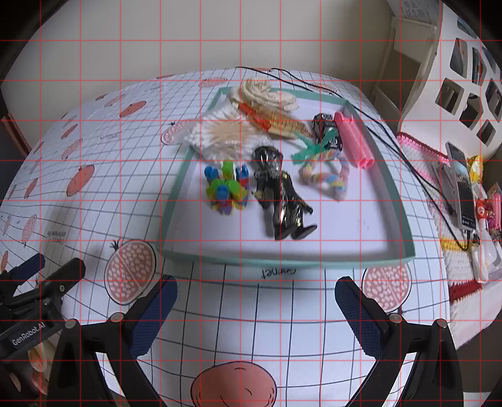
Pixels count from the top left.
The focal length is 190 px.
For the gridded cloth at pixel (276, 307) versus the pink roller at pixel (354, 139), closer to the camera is the gridded cloth.
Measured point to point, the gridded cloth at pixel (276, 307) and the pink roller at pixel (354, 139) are 224 millimetres apart.
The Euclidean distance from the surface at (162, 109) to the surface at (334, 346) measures 441 millimetres.
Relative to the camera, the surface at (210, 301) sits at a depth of 148 millimetres.
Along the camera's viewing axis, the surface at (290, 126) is 208 millimetres out.
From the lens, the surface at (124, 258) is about 162 millimetres away.
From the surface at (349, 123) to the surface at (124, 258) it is 337 millimetres.
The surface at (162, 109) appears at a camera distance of 300 millimetres.
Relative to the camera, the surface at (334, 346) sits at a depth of 126 millimetres.
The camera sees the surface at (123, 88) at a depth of 422 millimetres.
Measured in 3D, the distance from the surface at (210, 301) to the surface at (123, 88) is 712 millimetres.
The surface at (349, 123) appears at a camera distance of 235 millimetres.
